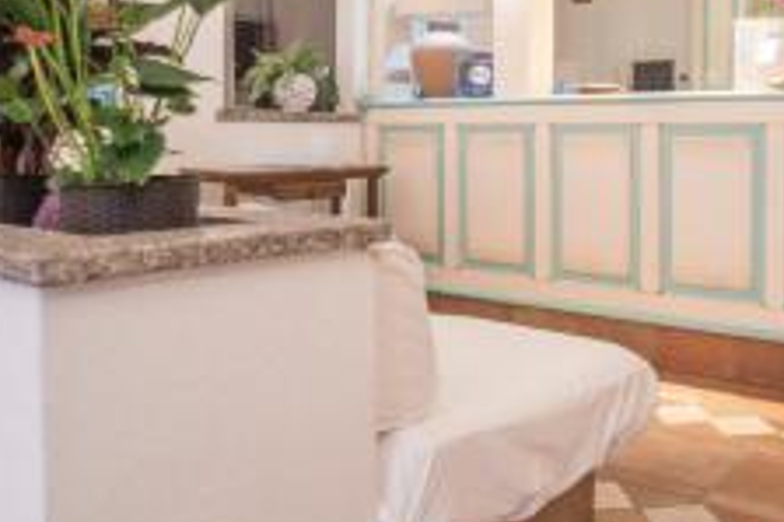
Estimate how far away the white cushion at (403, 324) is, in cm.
143.6
